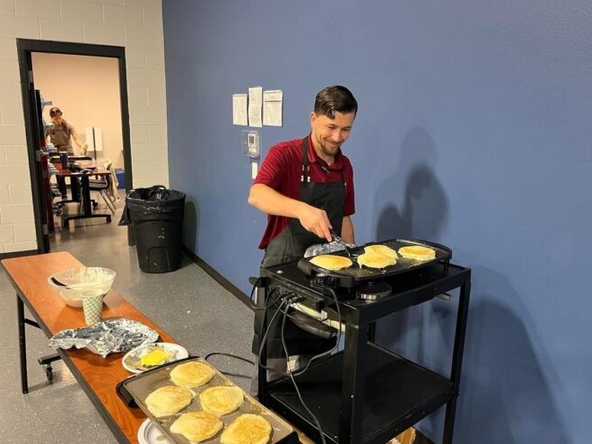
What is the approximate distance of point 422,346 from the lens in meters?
2.06

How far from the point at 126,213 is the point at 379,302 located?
369 cm

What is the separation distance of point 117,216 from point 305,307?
5.71 metres

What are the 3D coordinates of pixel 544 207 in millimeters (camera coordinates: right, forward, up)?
(835, 1519, 48)

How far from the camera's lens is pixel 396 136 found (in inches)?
81.8

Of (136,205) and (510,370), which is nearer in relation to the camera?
(510,370)

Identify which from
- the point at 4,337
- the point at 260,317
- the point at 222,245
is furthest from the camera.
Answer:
the point at 222,245

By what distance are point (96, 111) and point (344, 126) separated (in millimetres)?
8302

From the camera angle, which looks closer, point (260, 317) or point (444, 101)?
point (260, 317)

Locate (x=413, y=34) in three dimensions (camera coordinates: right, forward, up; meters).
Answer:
(0.50, 1.92, 0.80)

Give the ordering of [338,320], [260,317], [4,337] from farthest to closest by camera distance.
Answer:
[4,337] > [260,317] > [338,320]

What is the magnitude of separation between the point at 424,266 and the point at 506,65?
0.78m

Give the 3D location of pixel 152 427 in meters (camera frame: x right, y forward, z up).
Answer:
(-0.38, 1.18, -0.54)

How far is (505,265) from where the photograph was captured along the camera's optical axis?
5.47ft

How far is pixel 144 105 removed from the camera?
192 inches

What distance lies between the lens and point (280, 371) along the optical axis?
1.53 m

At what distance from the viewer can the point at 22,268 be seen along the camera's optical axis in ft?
7.59

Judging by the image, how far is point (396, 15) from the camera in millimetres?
1992

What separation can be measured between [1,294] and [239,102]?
98.9 inches

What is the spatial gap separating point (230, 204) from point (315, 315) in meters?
2.57

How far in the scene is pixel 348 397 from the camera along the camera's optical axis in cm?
118

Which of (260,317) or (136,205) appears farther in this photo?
(136,205)

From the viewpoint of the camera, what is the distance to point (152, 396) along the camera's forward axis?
1184mm
